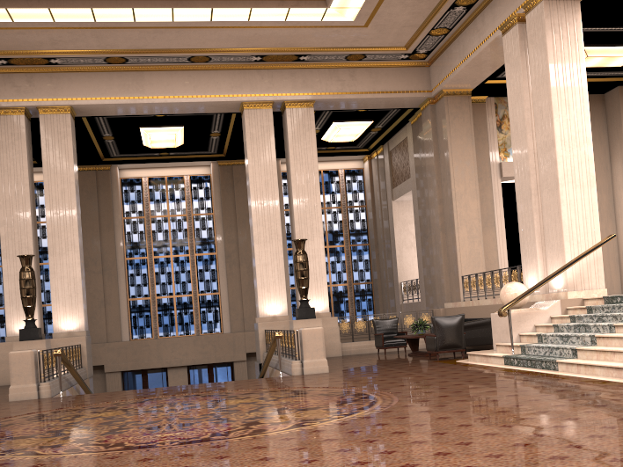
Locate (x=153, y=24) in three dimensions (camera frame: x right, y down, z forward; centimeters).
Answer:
(-327, -432, 1654)

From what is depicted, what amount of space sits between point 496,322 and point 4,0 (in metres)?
11.0

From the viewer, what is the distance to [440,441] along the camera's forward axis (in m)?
5.58

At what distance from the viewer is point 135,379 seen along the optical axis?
2466 cm

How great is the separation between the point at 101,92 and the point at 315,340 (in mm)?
8755

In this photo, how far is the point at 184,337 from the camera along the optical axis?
2458 centimetres

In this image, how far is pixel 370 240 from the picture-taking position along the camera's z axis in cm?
2691

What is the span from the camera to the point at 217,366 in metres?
25.1

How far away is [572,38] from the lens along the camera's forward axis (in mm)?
13744

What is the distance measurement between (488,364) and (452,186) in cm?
751

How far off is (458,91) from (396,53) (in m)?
1.82

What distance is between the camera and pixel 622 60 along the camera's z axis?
58.8 feet

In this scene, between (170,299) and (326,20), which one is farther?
(170,299)

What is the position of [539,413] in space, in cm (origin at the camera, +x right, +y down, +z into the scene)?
(198, 156, 658)

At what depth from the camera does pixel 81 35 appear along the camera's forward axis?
55.4 feet

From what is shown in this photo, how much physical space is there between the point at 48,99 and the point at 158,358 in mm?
9342

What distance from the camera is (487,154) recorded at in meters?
20.2

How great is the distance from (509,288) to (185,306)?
14.6 meters

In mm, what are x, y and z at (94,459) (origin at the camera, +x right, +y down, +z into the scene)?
(-1710, 1782, 6034)

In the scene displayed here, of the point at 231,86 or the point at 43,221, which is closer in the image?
the point at 231,86

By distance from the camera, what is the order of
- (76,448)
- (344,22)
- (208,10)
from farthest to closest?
(344,22) → (208,10) → (76,448)

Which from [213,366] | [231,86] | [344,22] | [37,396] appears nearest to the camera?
[37,396]

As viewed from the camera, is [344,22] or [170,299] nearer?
[344,22]
